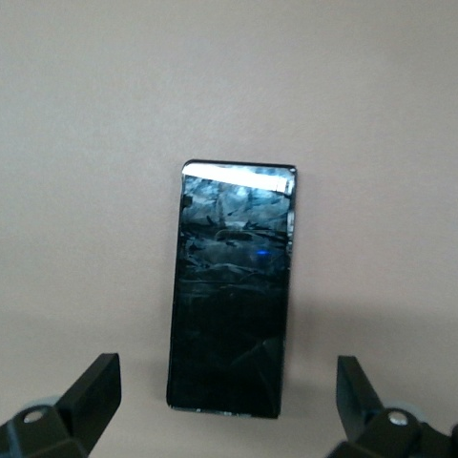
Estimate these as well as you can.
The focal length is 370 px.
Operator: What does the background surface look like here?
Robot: It is a plain, smooth, beige-grey surface.
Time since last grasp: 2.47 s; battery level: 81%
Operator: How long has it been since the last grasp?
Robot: 2.47 s
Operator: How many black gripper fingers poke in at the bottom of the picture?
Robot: There are two gripper fingers, one on each side.
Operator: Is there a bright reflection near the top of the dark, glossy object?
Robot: Yes, a bright white reflection runs across its top end.
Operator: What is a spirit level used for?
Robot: It is used to check whether a surface is perfectly horizontal or vertical.
